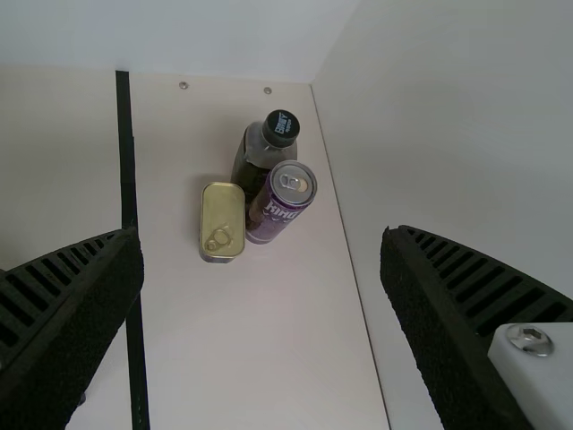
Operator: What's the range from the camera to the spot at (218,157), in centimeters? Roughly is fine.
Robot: 53 cm
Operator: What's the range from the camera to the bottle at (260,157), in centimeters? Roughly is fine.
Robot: 41 cm
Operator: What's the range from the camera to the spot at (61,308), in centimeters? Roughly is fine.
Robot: 7 cm
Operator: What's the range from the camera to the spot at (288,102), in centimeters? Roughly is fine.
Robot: 61 cm
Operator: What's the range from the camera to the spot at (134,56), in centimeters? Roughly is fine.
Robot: 51 cm
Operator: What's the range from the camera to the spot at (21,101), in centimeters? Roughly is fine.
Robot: 47 cm
